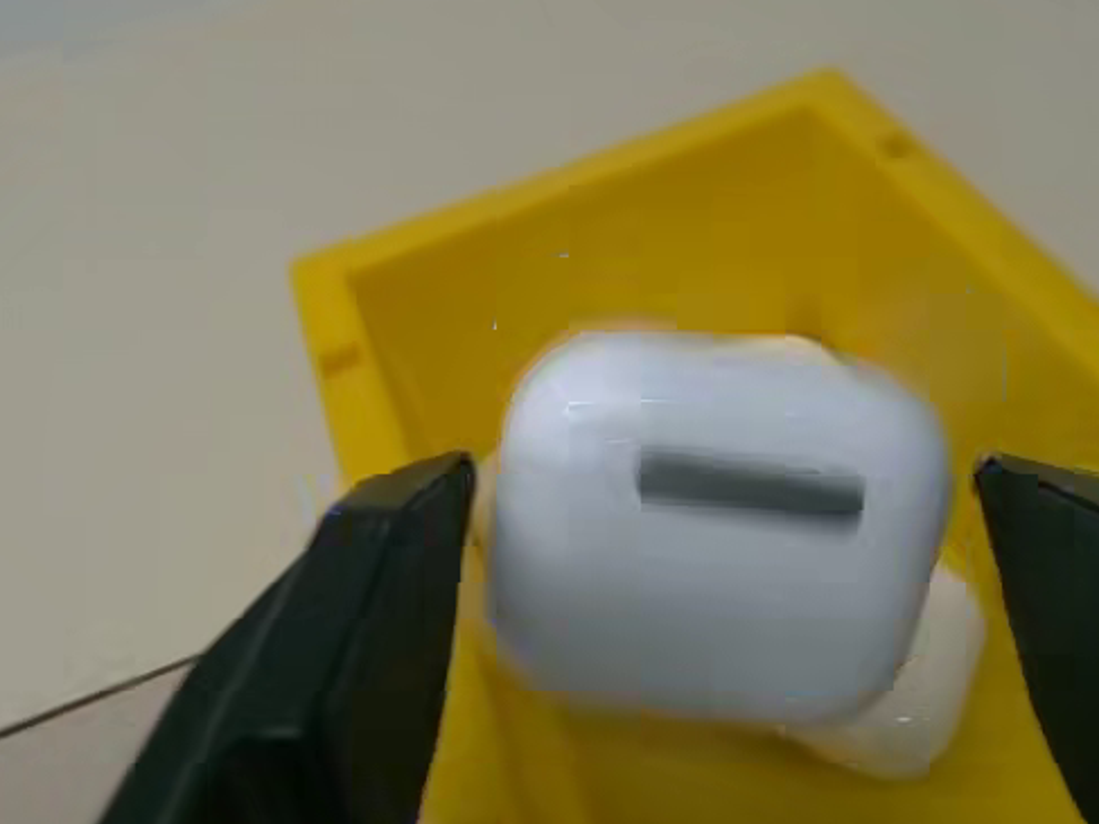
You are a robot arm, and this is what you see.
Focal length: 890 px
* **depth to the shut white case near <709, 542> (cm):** 9
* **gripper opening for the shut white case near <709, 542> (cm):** 5
